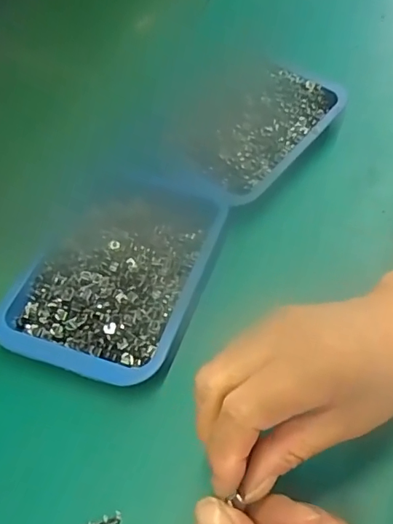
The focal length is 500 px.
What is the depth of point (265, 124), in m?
0.379
